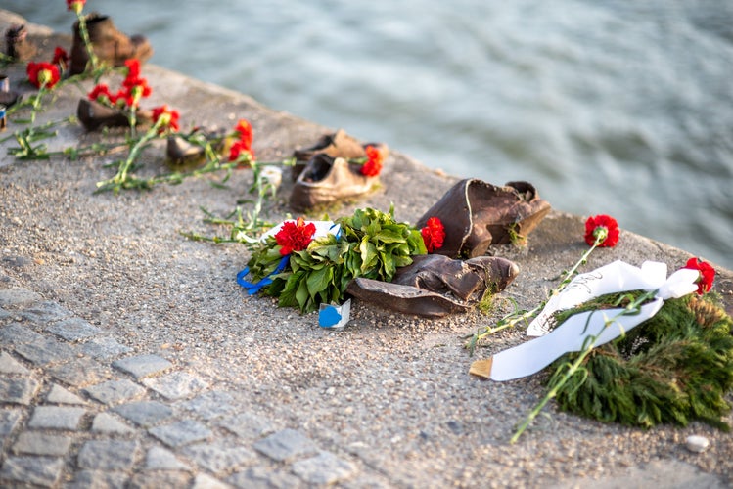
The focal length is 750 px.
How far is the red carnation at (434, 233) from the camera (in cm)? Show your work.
Edge pixels: (432, 216), (432, 253)
Real span ~ 17.2 cm
Apparent span = 253 - 216 = 37 px
Depth = focal length * real span / apparent span = 750 * 17.2 / 37 = 348.6 cm
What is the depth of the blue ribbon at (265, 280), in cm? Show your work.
Edge pixels: (241, 287), (288, 254)
Real span ~ 26.2 cm
Apparent span = sqrt((288 - 241)**2 + (287 - 254)**2) = 57 px
Depth = focal length * real span / apparent span = 750 * 26.2 / 57 = 344.7 cm
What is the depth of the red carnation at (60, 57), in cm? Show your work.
Edge pixels: (61, 47), (61, 68)
Real span ~ 16.5 cm
Apparent span = 68 - 47 = 21 px
Depth = focal length * real span / apparent span = 750 * 16.5 / 21 = 589.3 cm
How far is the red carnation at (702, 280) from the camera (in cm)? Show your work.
Edge pixels: (690, 257), (708, 293)
Real span ~ 16.0 cm
Apparent span = sqrt((708 - 690)**2 + (293 - 257)**2) = 40 px
Depth = focal length * real span / apparent span = 750 * 16.0 / 40 = 300.0 cm
